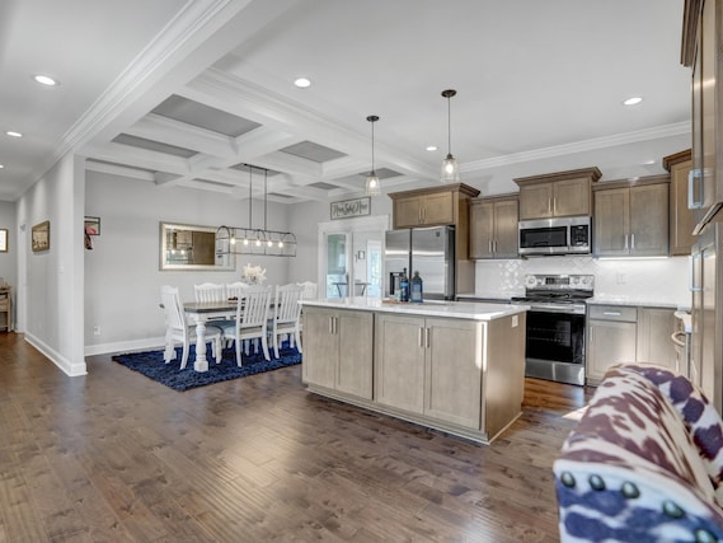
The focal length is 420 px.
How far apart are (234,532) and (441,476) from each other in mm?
1175

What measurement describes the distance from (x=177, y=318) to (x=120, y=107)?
7.95 feet

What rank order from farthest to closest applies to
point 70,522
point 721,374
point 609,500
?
point 70,522, point 721,374, point 609,500

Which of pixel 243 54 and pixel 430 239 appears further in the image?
pixel 430 239

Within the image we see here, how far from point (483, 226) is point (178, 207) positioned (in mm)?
4685

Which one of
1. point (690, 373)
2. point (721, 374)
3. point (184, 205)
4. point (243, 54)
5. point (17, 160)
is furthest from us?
point (184, 205)

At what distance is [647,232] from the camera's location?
4196 millimetres

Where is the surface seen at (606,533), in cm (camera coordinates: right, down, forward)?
(27, 29, 47)

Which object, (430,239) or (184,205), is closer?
(430,239)

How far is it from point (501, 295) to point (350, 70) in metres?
3.34

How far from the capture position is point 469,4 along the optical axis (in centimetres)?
235

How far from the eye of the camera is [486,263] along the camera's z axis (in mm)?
5478

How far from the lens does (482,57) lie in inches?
115

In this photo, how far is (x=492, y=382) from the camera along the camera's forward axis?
2894 millimetres

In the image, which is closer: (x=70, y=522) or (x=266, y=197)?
(x=70, y=522)

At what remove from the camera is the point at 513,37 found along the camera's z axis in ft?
8.77

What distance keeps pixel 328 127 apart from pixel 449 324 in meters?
2.25

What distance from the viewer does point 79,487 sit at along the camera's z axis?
86.8 inches

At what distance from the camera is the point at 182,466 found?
2.47 meters

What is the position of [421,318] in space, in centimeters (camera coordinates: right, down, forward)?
(44, 35, 311)

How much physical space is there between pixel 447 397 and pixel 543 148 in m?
3.39

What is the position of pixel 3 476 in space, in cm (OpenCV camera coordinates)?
(-205, 117, 231)

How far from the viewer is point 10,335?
699cm
